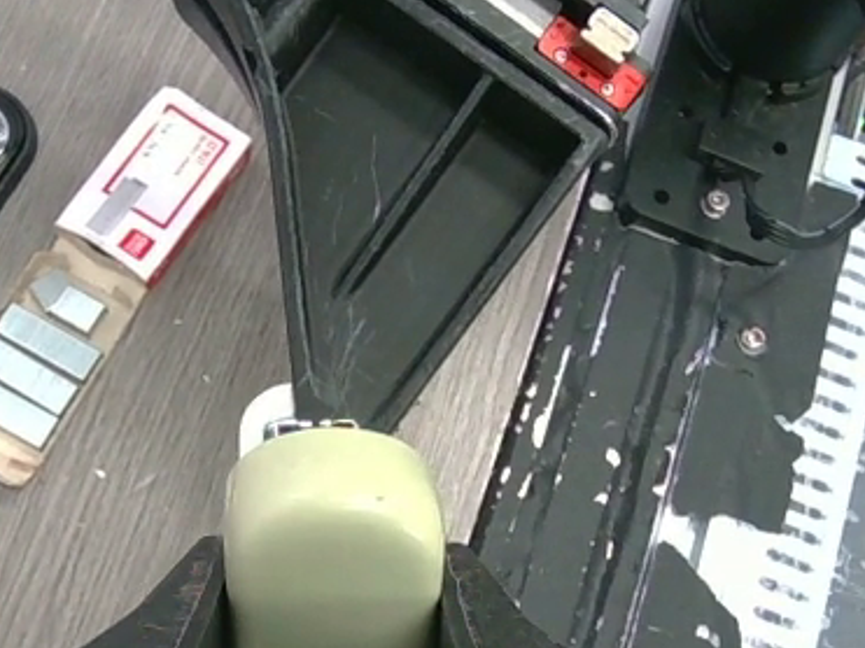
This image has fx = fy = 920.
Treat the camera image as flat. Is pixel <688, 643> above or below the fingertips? below
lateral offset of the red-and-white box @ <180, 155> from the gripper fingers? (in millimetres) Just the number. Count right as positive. -56
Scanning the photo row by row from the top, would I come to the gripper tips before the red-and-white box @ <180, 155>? no
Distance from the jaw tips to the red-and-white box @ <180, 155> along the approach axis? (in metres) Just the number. 0.211
